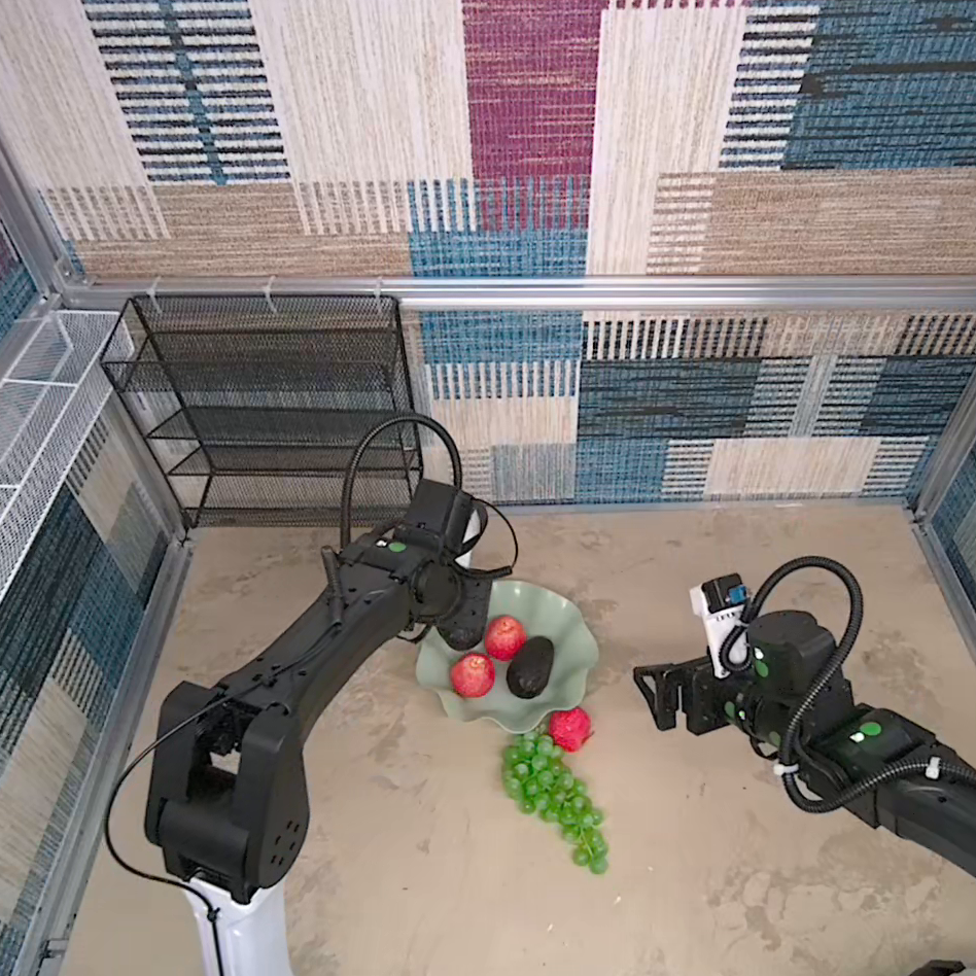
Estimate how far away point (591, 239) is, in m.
0.937
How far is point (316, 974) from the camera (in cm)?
81.5
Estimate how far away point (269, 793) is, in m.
0.498
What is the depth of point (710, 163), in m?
0.867
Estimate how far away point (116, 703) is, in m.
1.084
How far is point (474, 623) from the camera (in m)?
0.841
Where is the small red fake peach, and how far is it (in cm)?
(570, 729), 93.7 cm
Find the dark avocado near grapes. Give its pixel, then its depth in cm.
(528, 671), 98.9 cm
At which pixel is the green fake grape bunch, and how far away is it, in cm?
(535, 773), 90.3 cm
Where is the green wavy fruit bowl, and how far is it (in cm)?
(543, 613), 104.7 cm
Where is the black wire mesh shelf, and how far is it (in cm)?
(257, 409), 112.6 cm
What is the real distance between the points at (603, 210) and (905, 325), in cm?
44.4
